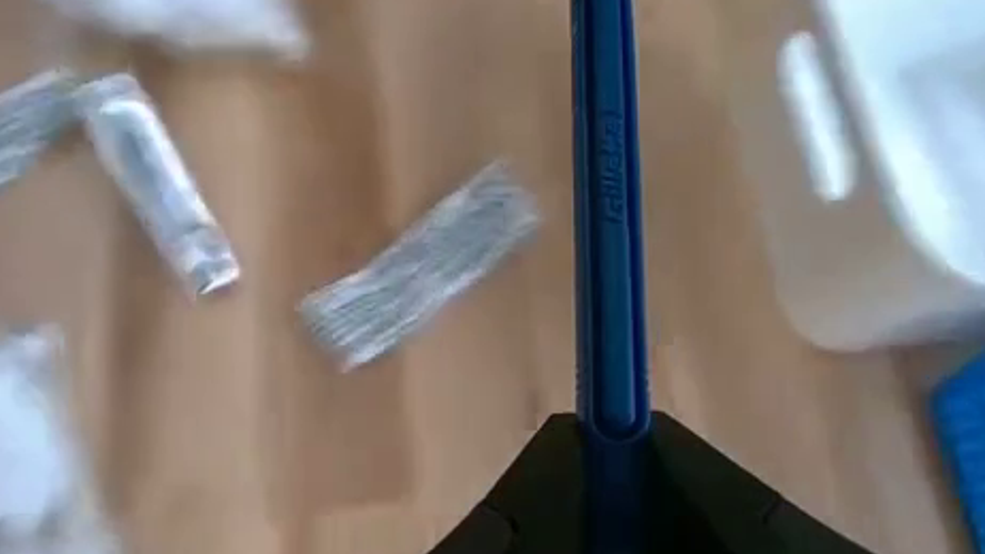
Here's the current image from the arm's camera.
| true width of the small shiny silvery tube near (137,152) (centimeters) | 1.9 |
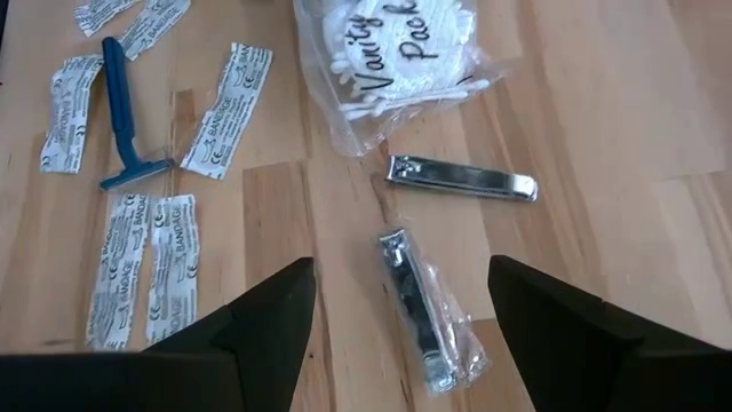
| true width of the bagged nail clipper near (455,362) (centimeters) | 2.7 |
